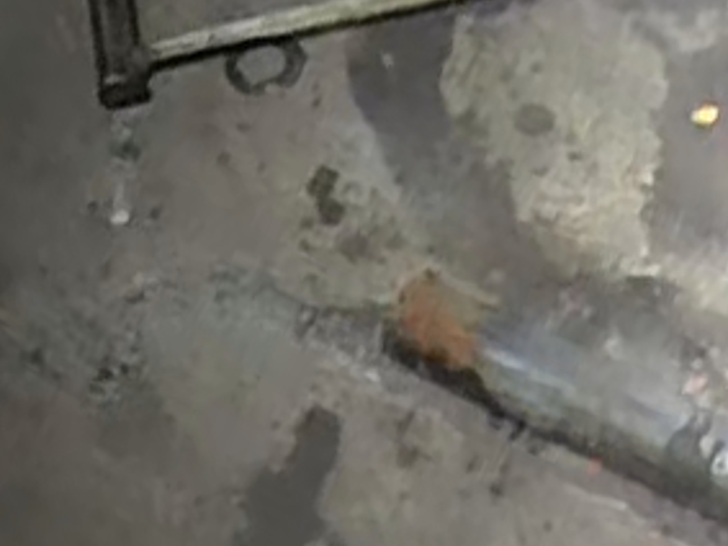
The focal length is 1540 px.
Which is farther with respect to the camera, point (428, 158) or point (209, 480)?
point (428, 158)

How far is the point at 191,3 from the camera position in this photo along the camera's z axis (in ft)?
3.261

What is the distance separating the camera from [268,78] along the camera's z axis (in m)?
0.938

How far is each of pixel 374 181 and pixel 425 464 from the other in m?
0.180

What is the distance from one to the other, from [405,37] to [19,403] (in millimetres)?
310

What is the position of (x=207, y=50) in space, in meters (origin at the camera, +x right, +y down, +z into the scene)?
(-0.095, -0.135, 0.938)

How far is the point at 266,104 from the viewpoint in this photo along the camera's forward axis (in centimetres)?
92.7

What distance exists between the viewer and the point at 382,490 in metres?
0.800

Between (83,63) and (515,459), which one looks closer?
(515,459)

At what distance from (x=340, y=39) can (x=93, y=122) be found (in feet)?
0.509

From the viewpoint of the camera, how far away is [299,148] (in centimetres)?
91.0

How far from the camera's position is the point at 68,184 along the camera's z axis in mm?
909

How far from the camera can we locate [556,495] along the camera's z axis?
2.603ft

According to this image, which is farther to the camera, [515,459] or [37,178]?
[37,178]

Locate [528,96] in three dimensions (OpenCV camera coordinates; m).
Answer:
(0.098, -0.105, 0.911)

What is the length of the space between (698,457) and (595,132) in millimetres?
230

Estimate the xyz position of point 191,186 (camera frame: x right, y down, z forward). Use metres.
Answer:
(-0.100, -0.050, 0.902)

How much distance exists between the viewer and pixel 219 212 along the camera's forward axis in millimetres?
891

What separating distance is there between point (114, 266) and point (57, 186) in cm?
6.6

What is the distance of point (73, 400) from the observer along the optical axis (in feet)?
2.793

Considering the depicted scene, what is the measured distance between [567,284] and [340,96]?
0.619 feet
